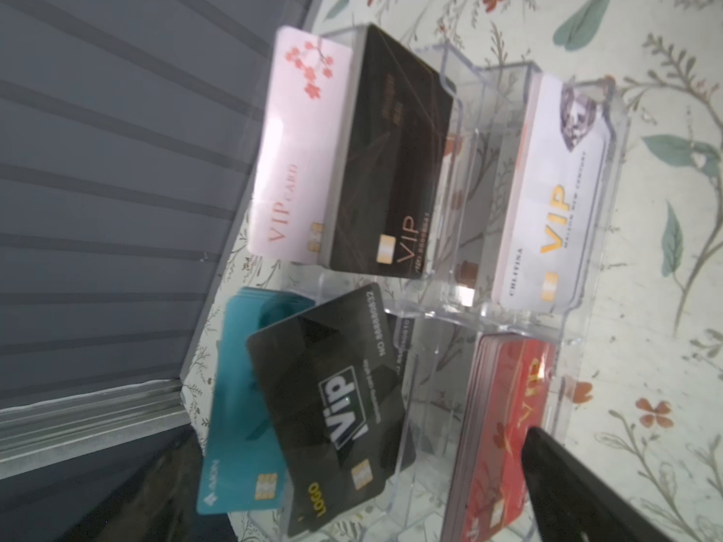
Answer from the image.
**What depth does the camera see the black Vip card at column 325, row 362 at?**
Roughly 125 mm.

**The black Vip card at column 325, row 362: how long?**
Roughly 84 mm.

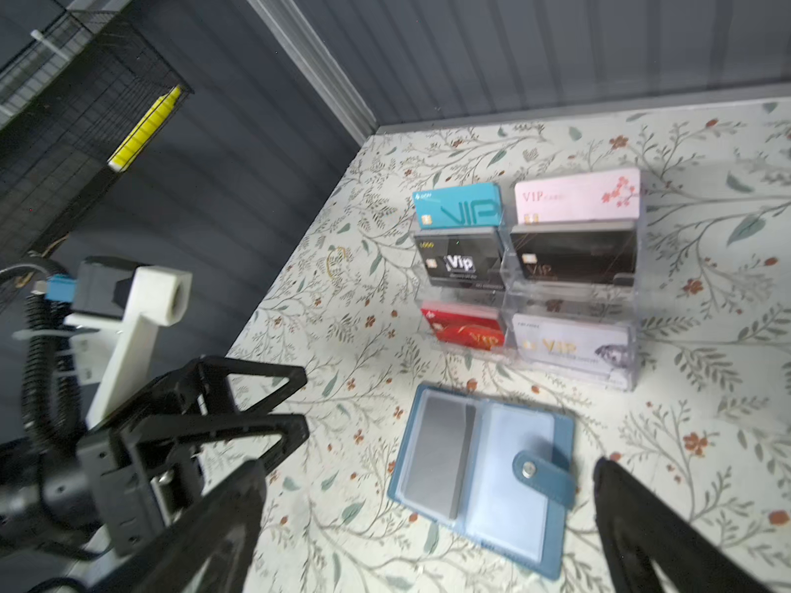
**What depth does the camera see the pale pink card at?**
Roughly 238 mm.

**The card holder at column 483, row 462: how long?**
Roughly 161 mm.

